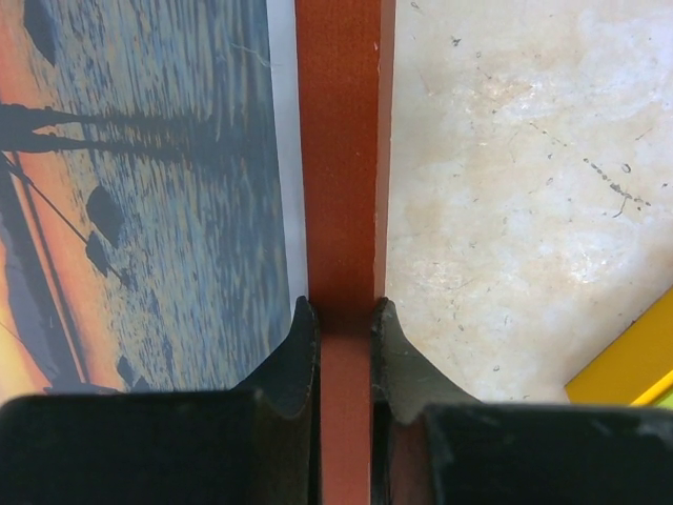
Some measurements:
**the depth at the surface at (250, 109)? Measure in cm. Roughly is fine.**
~17 cm.

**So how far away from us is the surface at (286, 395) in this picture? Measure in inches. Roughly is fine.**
~3 in.

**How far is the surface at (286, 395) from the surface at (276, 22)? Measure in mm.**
~132 mm.

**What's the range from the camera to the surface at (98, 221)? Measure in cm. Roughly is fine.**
~20 cm.

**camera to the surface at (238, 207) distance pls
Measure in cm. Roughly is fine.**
~19 cm.

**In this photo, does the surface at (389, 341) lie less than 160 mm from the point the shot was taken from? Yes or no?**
Yes.

